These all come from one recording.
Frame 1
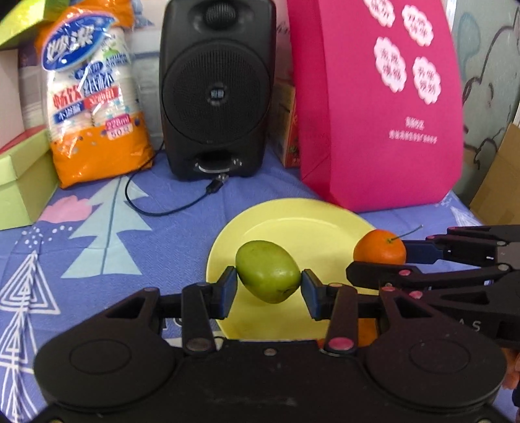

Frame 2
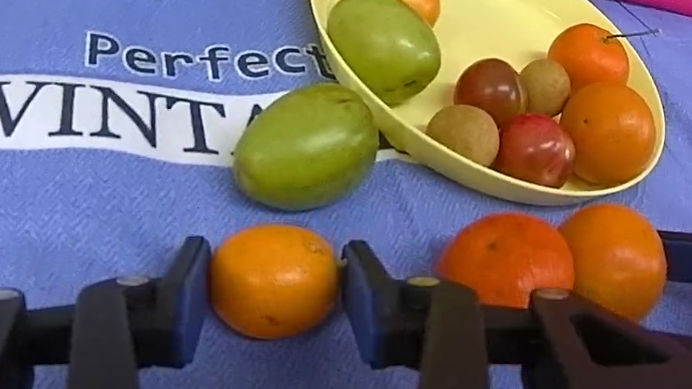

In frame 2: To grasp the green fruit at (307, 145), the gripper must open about 1.8in.
